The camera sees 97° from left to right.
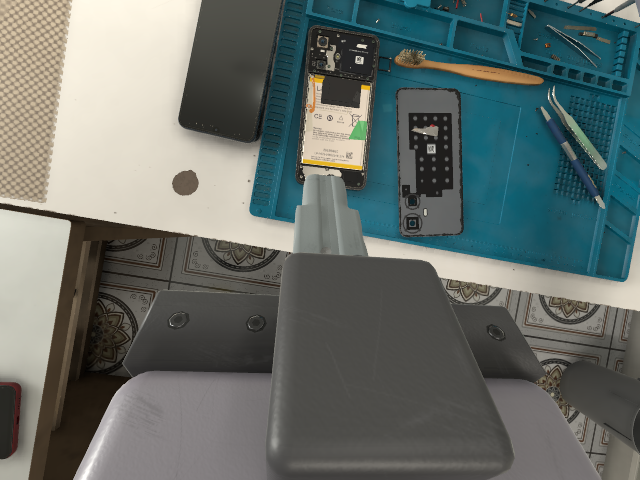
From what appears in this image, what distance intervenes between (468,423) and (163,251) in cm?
112.9

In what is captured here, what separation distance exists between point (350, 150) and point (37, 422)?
0.426 meters

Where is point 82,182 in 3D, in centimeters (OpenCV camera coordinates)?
(-23.6, -5.7, 28.4)

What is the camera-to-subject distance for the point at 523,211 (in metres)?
0.328

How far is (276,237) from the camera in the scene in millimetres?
304

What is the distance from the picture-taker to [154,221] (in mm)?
292

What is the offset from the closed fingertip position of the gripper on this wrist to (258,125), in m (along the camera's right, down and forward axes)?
(-0.064, -0.093, 0.135)

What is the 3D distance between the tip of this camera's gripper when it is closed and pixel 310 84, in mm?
194

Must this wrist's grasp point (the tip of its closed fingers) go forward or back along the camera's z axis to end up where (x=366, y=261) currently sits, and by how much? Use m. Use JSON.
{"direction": "back", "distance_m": 0.100}

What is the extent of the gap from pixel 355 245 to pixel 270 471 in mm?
80

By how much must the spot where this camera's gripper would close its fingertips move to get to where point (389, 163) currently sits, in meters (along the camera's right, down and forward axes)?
(0.075, -0.060, 0.155)

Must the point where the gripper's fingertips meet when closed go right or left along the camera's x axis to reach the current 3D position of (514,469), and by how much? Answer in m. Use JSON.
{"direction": "right", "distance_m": 0.034}

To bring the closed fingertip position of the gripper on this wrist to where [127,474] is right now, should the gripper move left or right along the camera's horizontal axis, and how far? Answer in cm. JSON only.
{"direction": "left", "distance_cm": 3.1}

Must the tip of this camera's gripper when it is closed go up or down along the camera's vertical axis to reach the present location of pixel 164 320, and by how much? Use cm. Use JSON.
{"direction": "down", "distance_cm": 4.2}

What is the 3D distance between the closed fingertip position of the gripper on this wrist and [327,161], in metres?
0.153

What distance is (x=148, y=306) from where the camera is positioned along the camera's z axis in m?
1.009

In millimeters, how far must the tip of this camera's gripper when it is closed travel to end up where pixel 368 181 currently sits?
167

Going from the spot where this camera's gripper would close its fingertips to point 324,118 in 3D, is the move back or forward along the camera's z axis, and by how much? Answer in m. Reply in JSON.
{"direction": "forward", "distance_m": 0.140}

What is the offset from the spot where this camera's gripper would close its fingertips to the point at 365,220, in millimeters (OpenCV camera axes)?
(48, 2, 154)

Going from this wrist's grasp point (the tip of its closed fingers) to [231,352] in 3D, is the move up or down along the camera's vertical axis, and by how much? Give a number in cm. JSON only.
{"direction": "down", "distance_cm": 4.8}
